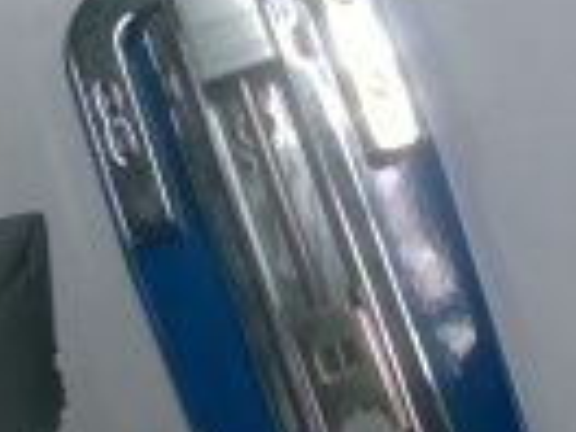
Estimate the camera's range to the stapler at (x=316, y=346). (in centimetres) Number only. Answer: 13.6
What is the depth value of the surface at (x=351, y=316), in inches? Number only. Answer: 5.4
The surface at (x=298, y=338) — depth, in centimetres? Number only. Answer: 13.7
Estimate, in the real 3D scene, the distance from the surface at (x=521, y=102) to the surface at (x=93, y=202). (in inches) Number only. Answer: 3.1
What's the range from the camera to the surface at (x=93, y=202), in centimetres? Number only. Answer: 17.2
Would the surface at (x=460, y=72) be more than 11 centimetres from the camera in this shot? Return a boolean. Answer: true
